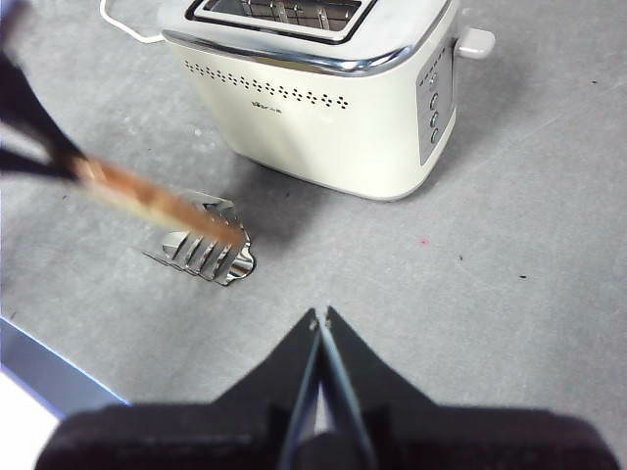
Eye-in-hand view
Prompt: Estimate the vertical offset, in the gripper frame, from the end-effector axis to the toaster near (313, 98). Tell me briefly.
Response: The gripper should go 46 millimetres up.

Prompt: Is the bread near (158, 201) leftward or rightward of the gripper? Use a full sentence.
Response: Horizontally, the bread near (158, 201) is offset from the gripper to the left.

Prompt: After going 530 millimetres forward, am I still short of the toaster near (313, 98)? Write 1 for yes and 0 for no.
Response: 0

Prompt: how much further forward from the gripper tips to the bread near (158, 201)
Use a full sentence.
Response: The gripper's remaining advance to be level with the bread near (158, 201) is 187 millimetres.

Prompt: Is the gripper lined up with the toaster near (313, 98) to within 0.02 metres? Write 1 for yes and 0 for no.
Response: 0

